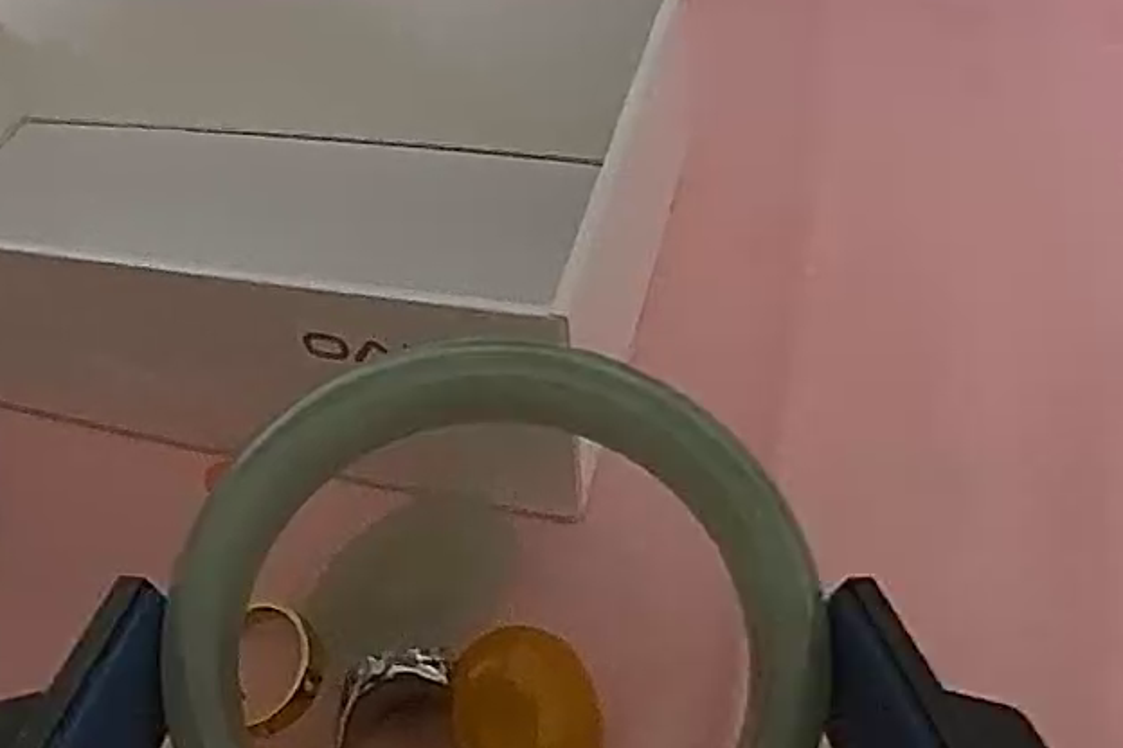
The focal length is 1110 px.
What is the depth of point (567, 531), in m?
0.176
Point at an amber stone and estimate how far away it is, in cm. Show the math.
Pixel: (526, 712)
Opposite edges: (450, 734), (603, 734)
Size in the image = 603 - 450 = 153 px
Actual size ≈ 2.0 cm
Distance = focal length × actual size / size in the image = 1110 × 2.0 / 153 = 14.5 cm
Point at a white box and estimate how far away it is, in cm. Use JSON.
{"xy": [177, 202], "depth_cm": 25.1}
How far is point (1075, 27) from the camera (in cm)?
26.3
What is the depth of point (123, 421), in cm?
20.0
